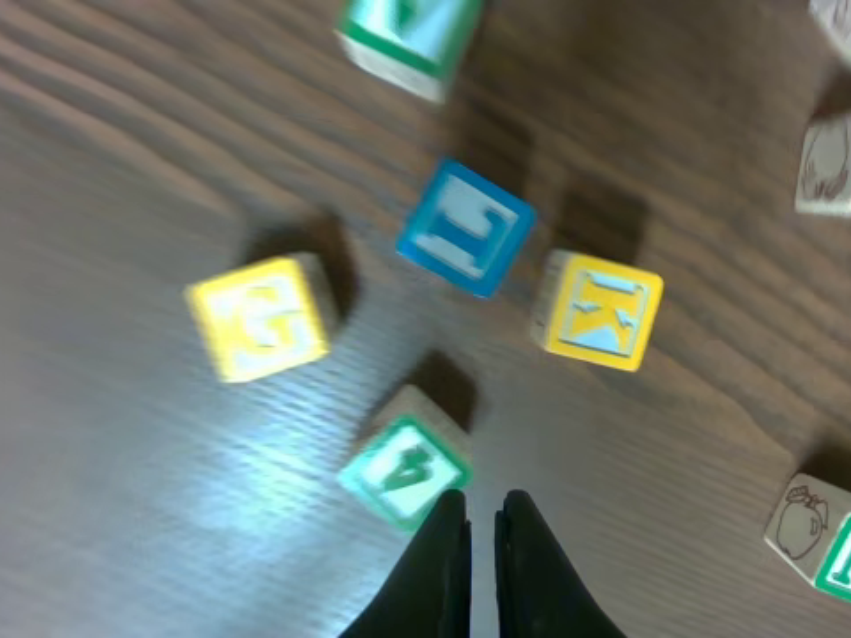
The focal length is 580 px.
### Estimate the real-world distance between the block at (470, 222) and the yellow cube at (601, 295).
About 4.4cm

